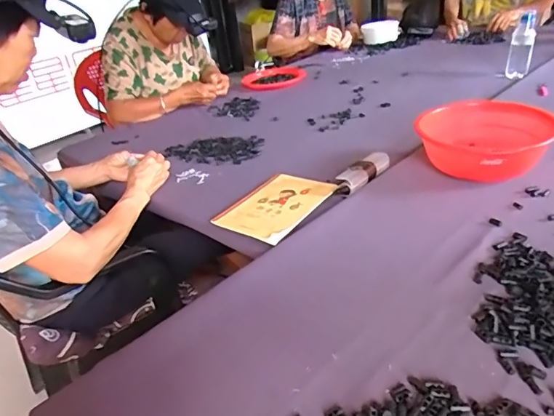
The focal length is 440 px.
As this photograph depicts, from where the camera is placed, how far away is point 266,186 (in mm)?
914

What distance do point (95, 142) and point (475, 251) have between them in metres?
1.143

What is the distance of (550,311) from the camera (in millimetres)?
507

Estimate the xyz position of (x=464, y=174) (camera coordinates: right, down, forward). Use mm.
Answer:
(362, -64, 856)

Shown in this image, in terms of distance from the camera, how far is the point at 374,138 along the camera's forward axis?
3.653ft

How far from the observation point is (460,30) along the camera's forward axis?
2.030 m

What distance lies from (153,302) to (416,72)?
1.218 metres

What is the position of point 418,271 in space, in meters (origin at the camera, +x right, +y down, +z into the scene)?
(0.198, 0.089, 0.620)

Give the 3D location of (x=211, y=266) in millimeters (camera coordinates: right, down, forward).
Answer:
(-155, 138, 1043)

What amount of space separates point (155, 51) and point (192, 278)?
900mm

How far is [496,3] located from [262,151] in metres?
1.766

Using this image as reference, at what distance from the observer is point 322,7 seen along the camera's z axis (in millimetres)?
2177

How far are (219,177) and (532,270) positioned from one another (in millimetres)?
662

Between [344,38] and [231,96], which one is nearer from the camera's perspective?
[231,96]

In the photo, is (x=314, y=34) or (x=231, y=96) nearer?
(x=231, y=96)

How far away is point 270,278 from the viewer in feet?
2.025

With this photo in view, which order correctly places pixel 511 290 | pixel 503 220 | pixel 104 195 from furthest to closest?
pixel 104 195 → pixel 503 220 → pixel 511 290

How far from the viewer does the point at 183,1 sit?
1.403 m

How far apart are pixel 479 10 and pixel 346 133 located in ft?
5.161

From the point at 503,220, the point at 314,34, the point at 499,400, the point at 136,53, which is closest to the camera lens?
the point at 499,400

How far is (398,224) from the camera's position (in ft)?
2.383

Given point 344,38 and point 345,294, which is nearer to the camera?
point 345,294

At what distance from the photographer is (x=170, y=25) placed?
1474 millimetres
